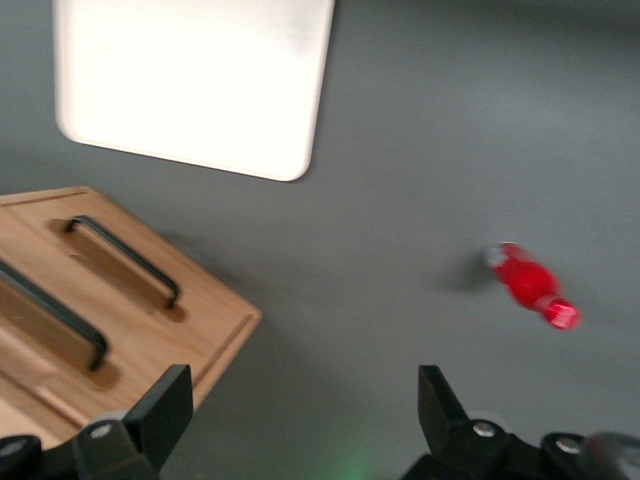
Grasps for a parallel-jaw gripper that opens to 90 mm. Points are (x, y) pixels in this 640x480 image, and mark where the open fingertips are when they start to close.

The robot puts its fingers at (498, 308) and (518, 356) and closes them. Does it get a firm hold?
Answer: No

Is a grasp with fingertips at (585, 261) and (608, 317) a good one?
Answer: No

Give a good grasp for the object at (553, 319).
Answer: [[525, 310], [573, 291]]

